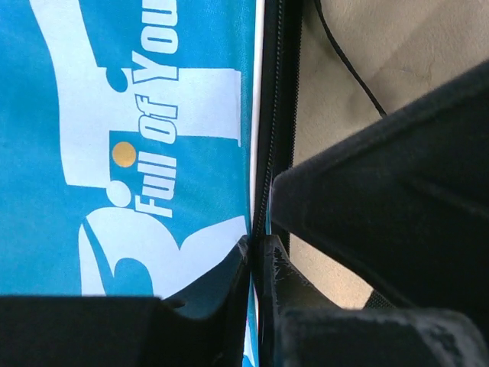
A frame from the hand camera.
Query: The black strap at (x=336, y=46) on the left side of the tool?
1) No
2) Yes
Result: 1)
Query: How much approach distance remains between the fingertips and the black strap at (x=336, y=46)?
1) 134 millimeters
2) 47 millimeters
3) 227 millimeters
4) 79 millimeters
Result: 4)
